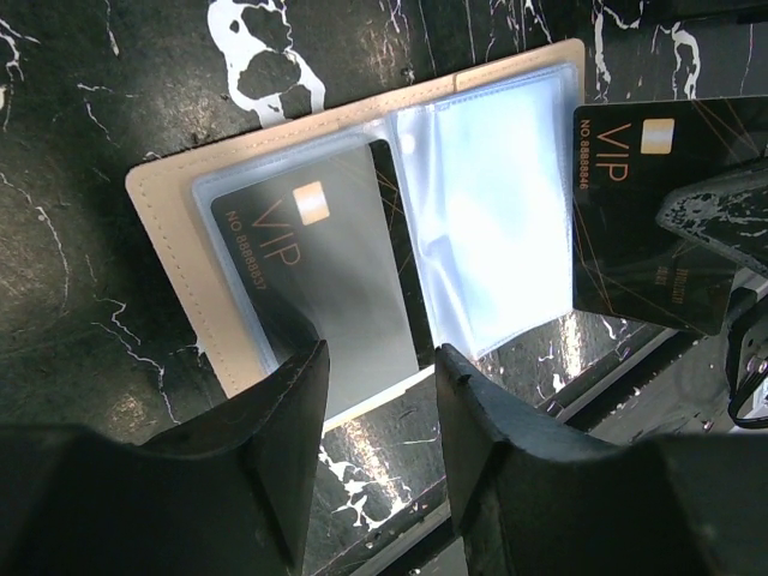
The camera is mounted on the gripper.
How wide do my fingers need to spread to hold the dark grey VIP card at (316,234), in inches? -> Around 2.1 in, I'd say.
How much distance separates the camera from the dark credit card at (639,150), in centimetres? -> About 15.0 cm from the camera.
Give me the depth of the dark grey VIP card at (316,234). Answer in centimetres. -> The camera is 14.2 cm from the dark grey VIP card at (316,234).
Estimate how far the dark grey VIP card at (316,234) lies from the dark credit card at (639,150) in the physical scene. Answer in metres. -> Roughly 0.107 m.
